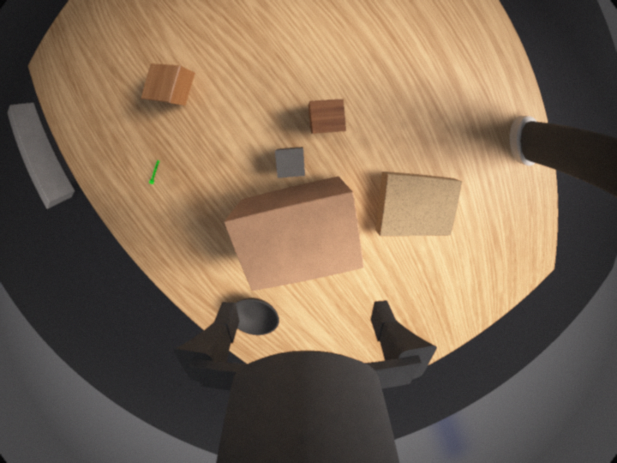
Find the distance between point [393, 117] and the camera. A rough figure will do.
11 inches

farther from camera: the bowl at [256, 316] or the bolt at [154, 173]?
The bowl

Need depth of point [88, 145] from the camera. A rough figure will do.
10 inches

